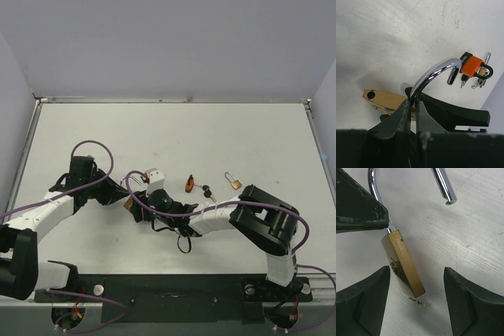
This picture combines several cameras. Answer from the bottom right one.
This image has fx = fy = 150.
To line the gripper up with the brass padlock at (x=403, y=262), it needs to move 10mm left.
